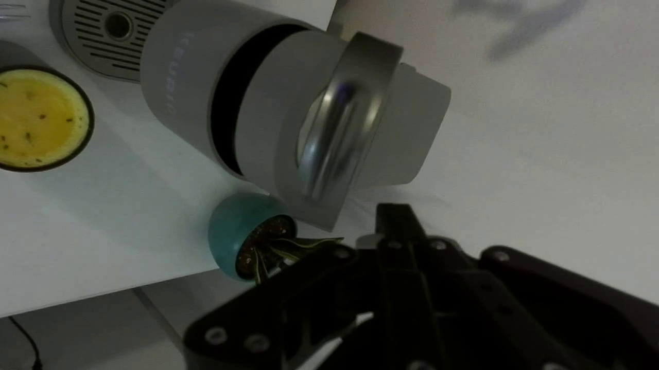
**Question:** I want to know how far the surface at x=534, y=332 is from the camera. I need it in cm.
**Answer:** approximately 7.9 centimetres

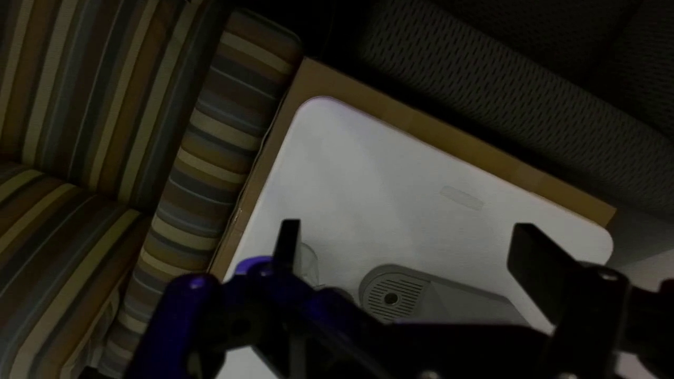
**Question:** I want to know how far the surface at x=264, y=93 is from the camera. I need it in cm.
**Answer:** approximately 62.9 centimetres

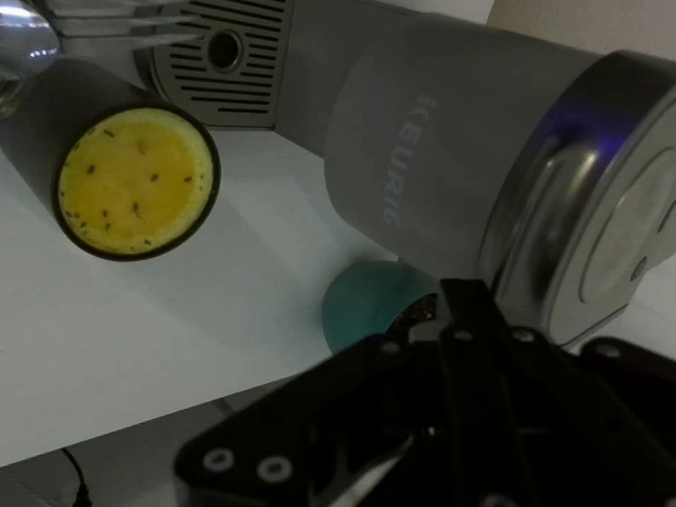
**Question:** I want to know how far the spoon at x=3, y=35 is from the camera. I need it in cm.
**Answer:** approximately 17.8 centimetres

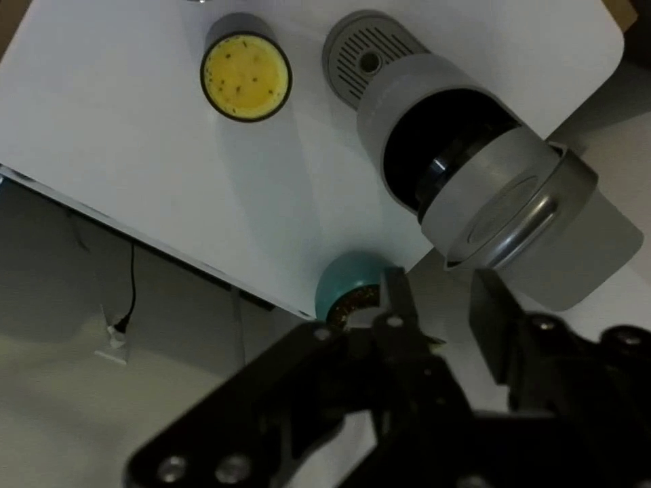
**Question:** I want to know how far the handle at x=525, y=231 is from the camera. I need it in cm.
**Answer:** approximately 28.7 centimetres

